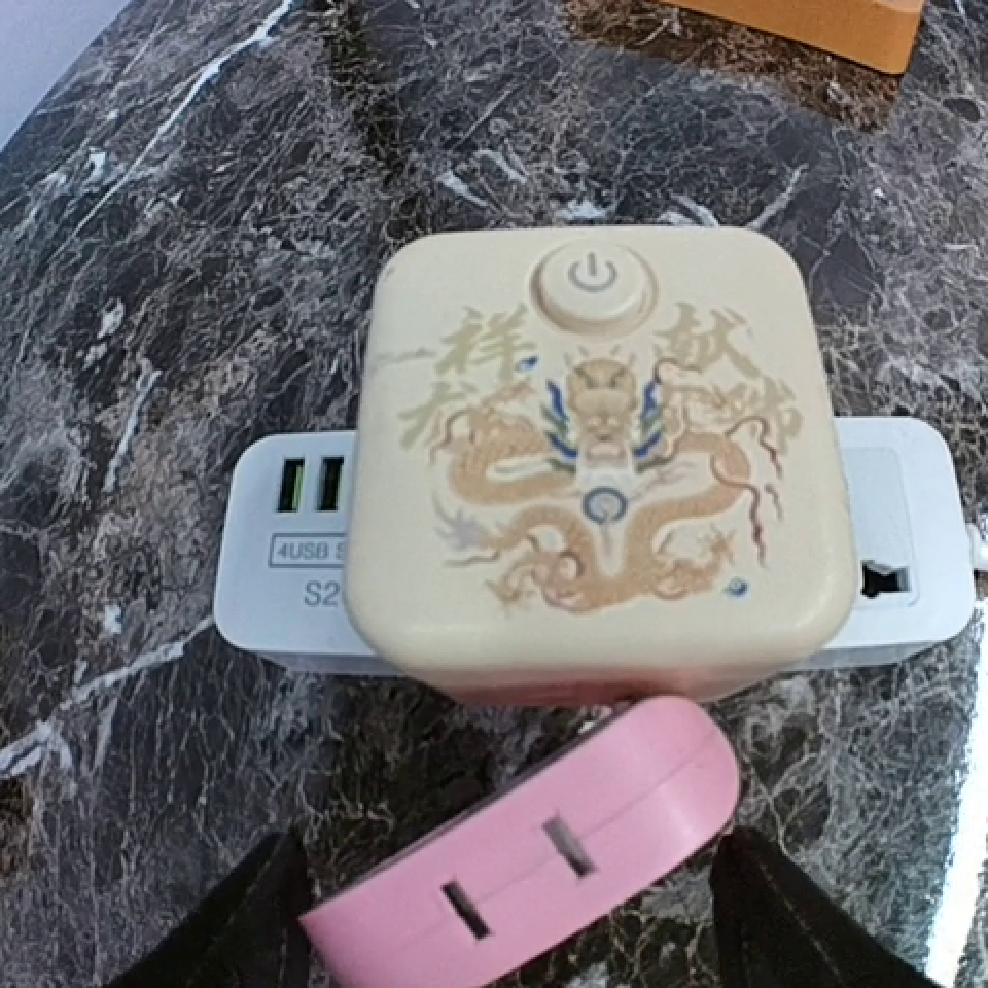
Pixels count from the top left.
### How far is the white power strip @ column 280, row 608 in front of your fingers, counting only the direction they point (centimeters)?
5.4

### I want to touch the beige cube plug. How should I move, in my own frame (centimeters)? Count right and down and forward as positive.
[+0.7, -5.7, +0.2]

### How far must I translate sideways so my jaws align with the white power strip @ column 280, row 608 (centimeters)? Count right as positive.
-4.8

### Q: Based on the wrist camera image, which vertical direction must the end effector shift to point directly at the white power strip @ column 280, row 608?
up

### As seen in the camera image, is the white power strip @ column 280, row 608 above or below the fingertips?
above

